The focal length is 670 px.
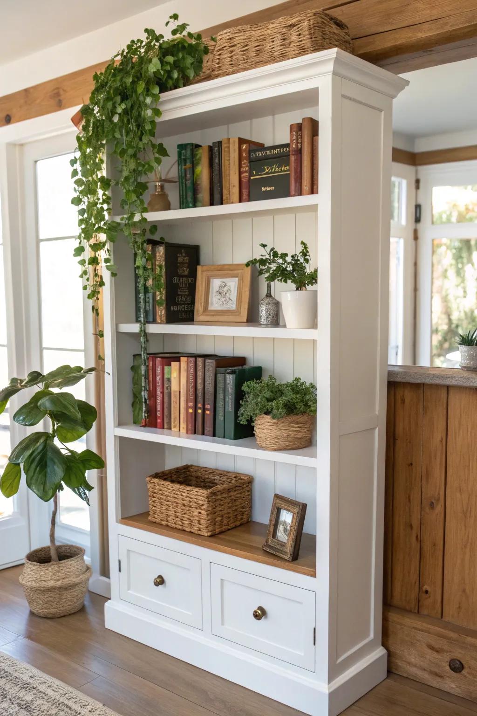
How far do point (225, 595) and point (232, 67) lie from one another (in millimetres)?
1805

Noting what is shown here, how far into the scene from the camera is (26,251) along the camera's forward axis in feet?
11.4

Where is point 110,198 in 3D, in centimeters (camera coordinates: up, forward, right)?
(60, 254, -49)

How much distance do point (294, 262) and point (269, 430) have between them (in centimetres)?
58

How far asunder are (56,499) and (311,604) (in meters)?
1.36

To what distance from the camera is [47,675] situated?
237 centimetres

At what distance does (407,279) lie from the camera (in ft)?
12.3

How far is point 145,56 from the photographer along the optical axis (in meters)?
2.37

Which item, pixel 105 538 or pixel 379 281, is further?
pixel 105 538

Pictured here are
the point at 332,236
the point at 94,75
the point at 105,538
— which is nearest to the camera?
the point at 332,236

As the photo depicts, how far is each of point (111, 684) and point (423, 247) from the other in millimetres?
2686

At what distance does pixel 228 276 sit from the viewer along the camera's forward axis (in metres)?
2.56

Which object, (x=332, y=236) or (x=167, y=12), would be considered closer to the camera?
(x=332, y=236)

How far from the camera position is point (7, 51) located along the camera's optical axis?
10.7ft

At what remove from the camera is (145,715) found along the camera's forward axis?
212 cm

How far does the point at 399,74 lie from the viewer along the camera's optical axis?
9.00 feet

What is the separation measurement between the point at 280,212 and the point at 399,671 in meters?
1.68

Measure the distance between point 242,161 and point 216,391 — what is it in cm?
82

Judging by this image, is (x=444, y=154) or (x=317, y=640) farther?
(x=444, y=154)

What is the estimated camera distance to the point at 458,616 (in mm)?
2305

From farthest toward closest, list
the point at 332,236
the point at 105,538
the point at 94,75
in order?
1. the point at 105,538
2. the point at 94,75
3. the point at 332,236

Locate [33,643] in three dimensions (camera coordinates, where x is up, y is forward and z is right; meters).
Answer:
(-1.12, 2.63, -0.81)

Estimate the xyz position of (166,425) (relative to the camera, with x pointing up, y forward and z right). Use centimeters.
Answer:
(-26, 262, -28)
